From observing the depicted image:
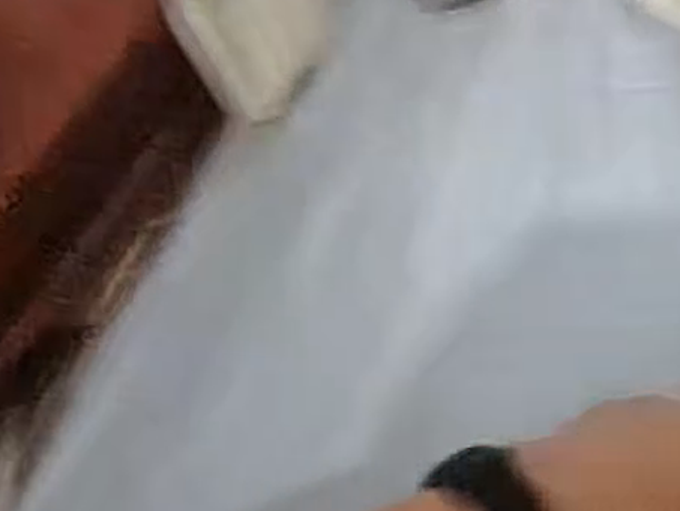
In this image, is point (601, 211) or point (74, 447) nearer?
point (74, 447)

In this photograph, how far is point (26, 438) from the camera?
52.8 cm

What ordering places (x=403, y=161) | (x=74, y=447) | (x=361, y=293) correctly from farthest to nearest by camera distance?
(x=403, y=161), (x=361, y=293), (x=74, y=447)

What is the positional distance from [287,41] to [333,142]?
7.5 centimetres

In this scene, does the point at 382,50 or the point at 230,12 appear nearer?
the point at 230,12

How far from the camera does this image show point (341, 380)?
57.2 cm

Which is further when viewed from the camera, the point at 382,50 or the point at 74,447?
the point at 382,50

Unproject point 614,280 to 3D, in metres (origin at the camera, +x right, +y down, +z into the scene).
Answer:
(0.161, 0.014, 0.595)

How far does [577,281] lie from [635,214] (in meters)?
0.06

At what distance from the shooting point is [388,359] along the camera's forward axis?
579 mm

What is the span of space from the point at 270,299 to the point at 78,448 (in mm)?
132

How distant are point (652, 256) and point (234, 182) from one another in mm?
258

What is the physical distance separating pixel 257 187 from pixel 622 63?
280 millimetres

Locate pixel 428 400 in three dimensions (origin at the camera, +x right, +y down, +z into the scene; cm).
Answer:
(4.9, 7.9, 56.4)

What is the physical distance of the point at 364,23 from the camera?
0.79m

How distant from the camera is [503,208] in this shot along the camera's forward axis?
2.102ft

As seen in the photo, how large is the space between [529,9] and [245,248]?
0.32 m

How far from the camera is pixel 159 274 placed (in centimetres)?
60.9

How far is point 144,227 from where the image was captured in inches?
24.87

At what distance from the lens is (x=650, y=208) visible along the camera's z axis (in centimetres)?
62.0

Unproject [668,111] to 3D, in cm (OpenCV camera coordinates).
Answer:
(22.9, -10.1, 70.7)

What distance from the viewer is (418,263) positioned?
0.62 meters

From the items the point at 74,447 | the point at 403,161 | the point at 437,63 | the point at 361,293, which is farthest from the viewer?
the point at 437,63
